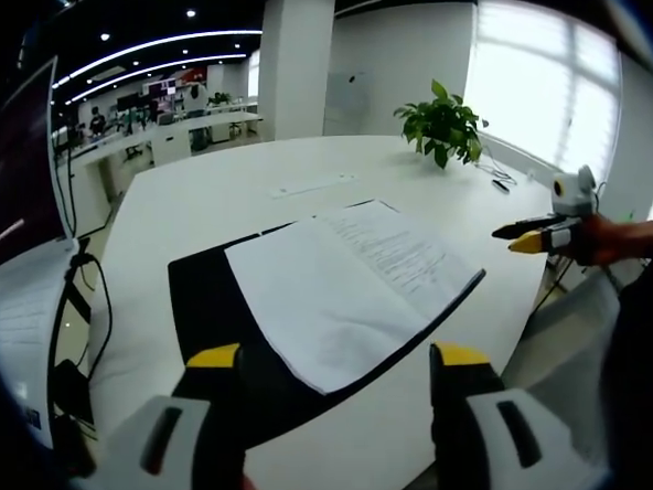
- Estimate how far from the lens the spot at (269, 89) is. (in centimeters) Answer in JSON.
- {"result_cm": 237}
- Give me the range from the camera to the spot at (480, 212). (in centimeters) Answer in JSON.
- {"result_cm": 59}
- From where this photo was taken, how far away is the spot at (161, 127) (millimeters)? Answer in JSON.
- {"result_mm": 2055}
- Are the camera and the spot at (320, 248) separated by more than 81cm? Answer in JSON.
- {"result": false}
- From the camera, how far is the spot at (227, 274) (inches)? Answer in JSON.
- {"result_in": 13}
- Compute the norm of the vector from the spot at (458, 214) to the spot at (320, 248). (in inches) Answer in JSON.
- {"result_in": 16}
